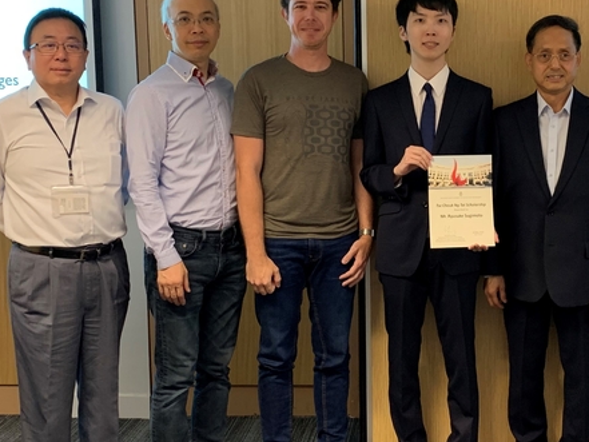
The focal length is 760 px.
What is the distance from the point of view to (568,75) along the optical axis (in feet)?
8.02

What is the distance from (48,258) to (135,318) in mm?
1262

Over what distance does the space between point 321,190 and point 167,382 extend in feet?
2.76

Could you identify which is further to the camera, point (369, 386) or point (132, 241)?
point (132, 241)

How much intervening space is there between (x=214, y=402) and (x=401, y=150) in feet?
3.70

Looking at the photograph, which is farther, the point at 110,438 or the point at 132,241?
the point at 132,241

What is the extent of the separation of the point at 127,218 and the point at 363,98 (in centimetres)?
142

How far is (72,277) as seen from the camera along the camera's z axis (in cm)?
249

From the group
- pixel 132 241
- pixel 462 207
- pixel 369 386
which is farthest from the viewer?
pixel 132 241

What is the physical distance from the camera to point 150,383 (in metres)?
3.72

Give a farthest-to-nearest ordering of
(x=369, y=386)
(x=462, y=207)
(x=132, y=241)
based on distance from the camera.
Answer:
1. (x=132, y=241)
2. (x=369, y=386)
3. (x=462, y=207)

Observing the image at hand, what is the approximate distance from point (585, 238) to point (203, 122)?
1.34m

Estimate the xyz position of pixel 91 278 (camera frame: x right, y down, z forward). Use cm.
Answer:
(-64, 18, 252)

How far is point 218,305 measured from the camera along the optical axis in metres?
2.70

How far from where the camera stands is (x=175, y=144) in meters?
2.56

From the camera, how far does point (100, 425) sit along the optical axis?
2.66 m

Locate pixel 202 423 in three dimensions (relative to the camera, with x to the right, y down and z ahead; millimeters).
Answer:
(-324, 731, 2804)

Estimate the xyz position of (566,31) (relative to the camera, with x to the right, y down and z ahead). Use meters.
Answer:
(0.92, -0.64, 2.45)

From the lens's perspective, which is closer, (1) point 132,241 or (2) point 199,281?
(2) point 199,281

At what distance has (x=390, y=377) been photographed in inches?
107

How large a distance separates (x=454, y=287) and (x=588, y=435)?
75 centimetres

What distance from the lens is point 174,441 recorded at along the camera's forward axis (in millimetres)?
2707

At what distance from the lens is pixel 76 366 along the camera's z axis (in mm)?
2618
